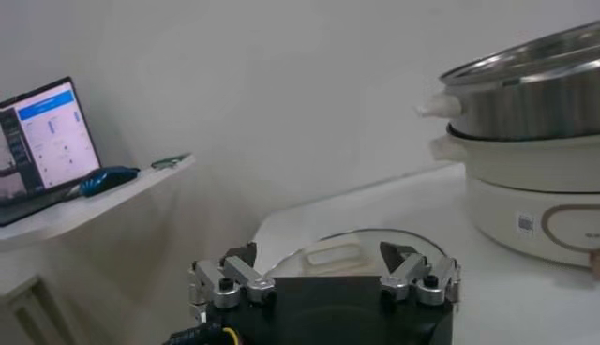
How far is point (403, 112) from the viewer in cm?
69.6

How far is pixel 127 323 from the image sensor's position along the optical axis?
1.04 meters

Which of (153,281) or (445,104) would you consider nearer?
(445,104)

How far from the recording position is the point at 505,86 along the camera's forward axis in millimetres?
301

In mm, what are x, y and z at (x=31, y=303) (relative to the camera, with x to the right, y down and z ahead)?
(-894, 417, 1020)

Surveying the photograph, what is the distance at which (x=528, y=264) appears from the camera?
1.141 ft

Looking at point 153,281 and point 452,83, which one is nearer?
point 452,83

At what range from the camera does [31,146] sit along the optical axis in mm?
785

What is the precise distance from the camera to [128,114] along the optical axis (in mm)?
820

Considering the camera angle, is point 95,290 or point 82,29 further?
point 95,290

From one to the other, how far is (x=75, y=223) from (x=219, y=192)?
0.46 m

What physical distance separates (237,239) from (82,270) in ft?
1.88

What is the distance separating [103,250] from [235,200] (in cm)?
49.7

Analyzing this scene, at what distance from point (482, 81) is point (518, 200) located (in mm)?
135

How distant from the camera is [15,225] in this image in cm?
49.9

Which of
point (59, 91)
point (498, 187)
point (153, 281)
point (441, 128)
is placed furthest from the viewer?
point (153, 281)

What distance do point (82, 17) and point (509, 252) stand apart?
101.9 centimetres

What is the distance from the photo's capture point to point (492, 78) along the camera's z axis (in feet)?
1.01

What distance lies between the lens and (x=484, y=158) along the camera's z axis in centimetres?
36.0

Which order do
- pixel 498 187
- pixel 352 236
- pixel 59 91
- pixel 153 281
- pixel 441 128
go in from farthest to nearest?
1. pixel 153 281
2. pixel 59 91
3. pixel 441 128
4. pixel 352 236
5. pixel 498 187

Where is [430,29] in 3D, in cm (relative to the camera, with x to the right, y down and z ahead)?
(27.1, -30.6, 63.7)

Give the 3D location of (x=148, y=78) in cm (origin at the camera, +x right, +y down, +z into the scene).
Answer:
(-38.5, -25.2, 78.1)

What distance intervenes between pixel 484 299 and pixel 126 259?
0.99 m
